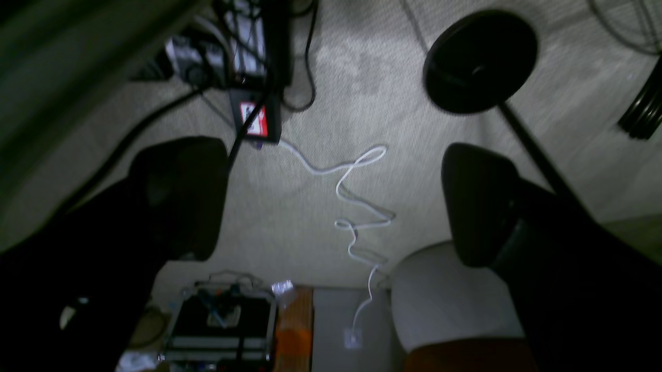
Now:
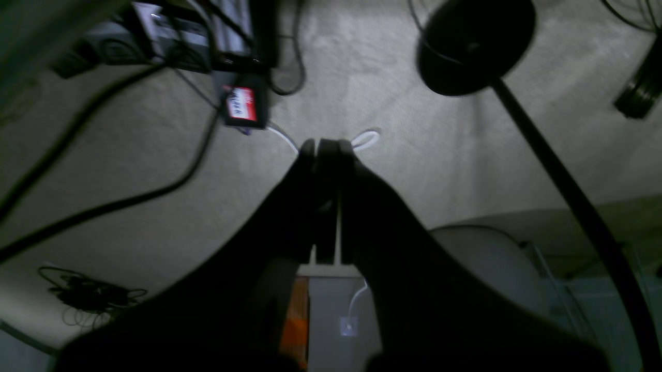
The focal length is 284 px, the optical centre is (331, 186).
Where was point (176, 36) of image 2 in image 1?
[195, 56]
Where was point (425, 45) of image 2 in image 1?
[431, 67]
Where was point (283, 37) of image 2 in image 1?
[296, 58]
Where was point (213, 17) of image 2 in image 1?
[230, 40]
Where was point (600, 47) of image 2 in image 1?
[603, 70]
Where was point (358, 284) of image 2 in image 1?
[363, 296]
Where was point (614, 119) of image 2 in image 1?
[618, 138]
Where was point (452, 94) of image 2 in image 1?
[458, 113]
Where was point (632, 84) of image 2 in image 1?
[635, 105]
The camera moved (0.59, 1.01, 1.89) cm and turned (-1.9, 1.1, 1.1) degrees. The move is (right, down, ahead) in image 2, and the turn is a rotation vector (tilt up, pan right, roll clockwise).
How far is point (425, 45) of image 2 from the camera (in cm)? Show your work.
In image 1: (431, 67)
Lens distortion: small
With the camera's turn undone = (431, 67) rotated by (1.9, -1.1, -1.1) degrees = (424, 55)
Parallax in y = 55 - 45 = 10 px
Pixels from centre = 55 - 186 = -131 px
Depth = (focal length * move down - pixels from centre * move ahead) / parallax = (284 * 1.01 - (-131) * 1.89) / 10 = (286.84 - (-247.59)) / 10 = 534.43 / 10 = 53.4 cm
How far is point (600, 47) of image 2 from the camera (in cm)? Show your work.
In image 1: (603, 70)
Lens distortion: small
With the camera's turn undone = (603, 70) rotated by (1.9, -1.1, -1.1) degrees = (594, 56)
Parallax in y = 56 - 47 = 9 px, too small to triangulate
Estimated depth: about 55.9 cm
